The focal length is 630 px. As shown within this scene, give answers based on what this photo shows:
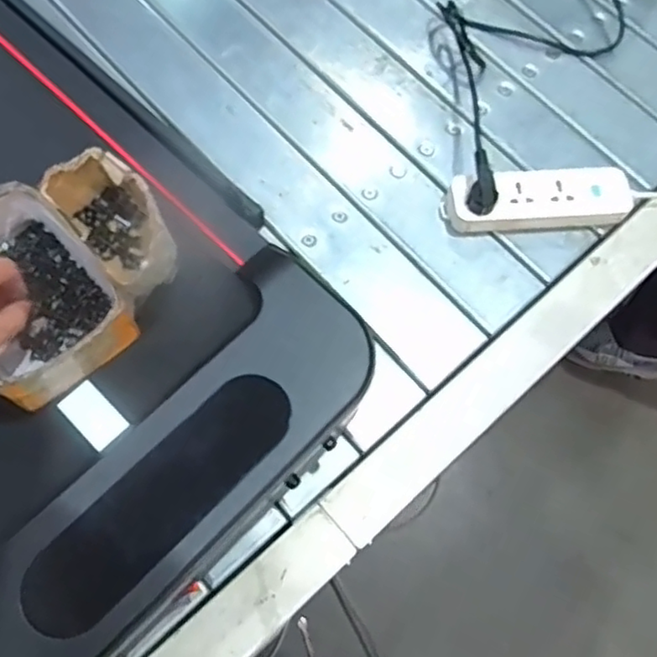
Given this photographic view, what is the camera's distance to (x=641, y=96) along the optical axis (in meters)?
0.877

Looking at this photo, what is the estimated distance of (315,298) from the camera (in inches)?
24.19

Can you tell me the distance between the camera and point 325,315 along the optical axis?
61.0 centimetres

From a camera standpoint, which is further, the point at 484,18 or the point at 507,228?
the point at 484,18

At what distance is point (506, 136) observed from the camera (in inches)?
32.45

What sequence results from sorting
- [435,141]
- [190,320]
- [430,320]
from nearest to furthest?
[190,320] → [430,320] → [435,141]

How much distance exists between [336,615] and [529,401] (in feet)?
2.067

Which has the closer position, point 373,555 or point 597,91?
point 597,91

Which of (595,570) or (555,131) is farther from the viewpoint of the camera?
(595,570)

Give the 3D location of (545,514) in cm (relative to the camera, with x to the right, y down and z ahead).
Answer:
(48.5, 41.6, 140.9)

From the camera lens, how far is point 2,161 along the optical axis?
1061 millimetres

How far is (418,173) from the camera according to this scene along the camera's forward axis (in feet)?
2.690

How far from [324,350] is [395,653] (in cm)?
103.0

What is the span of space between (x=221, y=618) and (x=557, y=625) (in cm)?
100.4

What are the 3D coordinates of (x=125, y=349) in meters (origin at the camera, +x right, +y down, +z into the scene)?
(-0.199, 0.021, 0.622)

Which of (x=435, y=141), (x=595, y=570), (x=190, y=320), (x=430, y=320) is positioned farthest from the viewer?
(x=595, y=570)

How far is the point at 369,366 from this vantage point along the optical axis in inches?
23.39

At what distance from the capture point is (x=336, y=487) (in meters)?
0.666

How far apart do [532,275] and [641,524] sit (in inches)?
36.17

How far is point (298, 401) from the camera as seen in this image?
0.579m

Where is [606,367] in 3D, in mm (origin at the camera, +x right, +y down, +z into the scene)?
(670, 95, 1523)

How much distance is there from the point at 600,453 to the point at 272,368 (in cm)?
109.7

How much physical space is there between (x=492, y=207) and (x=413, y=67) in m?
0.263
